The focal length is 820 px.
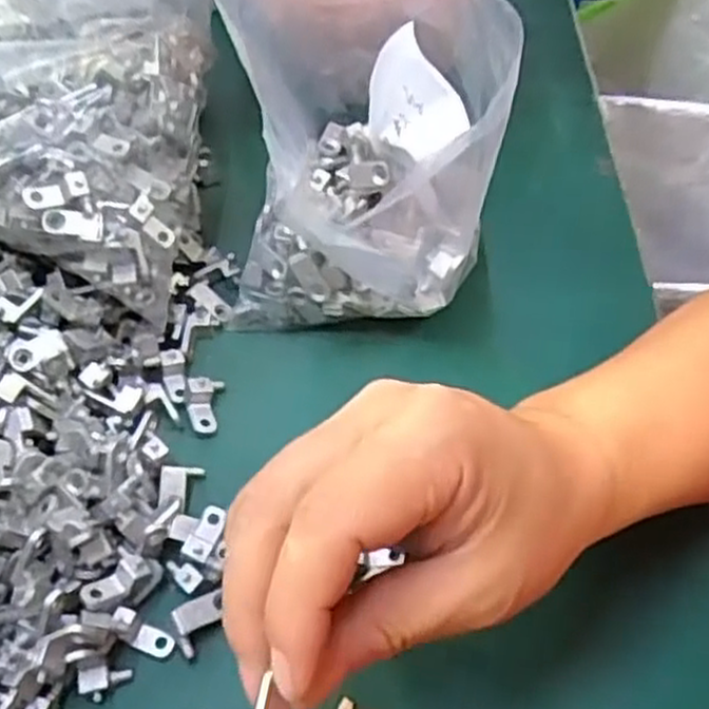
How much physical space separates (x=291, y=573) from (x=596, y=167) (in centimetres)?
28.9

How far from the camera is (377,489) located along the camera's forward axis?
19.1 cm

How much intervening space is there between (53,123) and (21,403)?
0.370ft

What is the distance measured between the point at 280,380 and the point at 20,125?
0.145 meters

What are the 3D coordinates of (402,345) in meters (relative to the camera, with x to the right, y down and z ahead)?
(0.021, -0.004, 0.356)

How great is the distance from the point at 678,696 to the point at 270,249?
0.226 m

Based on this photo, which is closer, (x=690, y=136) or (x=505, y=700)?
(x=505, y=700)

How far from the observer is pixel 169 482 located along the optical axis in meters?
0.319

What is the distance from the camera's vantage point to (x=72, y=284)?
0.356m

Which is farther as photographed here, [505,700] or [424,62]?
[424,62]

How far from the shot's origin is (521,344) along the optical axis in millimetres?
352

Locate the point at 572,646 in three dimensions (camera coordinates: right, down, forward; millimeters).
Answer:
(73, 98, 271)

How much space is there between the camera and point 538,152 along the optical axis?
409mm

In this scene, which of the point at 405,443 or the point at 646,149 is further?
the point at 646,149

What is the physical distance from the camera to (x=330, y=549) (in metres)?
0.185

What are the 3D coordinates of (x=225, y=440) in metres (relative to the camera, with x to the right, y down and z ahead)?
(-0.054, 0.036, 0.344)

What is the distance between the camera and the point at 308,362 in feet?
1.189

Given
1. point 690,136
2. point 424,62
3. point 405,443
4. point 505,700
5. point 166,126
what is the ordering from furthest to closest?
1. point 690,136
2. point 166,126
3. point 424,62
4. point 505,700
5. point 405,443

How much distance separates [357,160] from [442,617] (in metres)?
0.201

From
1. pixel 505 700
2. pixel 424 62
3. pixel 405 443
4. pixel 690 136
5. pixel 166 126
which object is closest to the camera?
pixel 405 443

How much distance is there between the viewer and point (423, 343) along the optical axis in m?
0.355

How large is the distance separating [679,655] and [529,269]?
17.4 cm

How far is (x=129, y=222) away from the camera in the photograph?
33.8 cm
